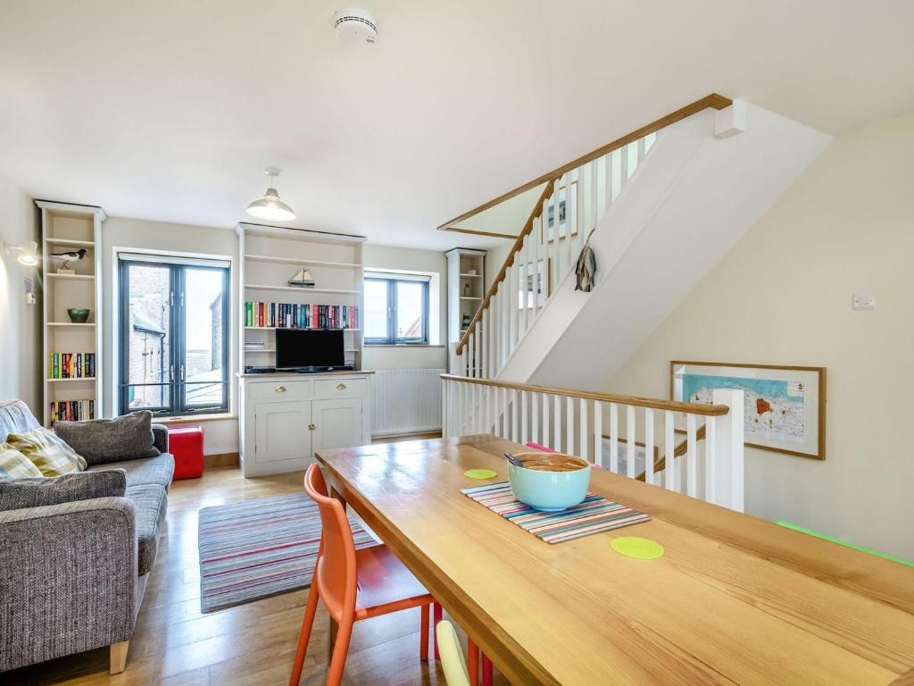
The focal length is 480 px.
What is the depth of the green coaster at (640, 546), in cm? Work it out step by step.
Endpoints: (610, 544), (664, 552)
True span ~ 11.5 cm
Apparent span = sqrt((664 - 610)**2 + (552 - 544)**2) = 55 px
Distance = focal length * true span / apparent span = 480 * 11.5 / 55 = 100.4 cm
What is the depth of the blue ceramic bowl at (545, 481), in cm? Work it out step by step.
Endpoints: (509, 481), (590, 481)
True span ~ 20.4 cm
Apparent span = 590 - 509 = 81 px
Distance = focal length * true span / apparent span = 480 * 20.4 / 81 = 120.9 cm
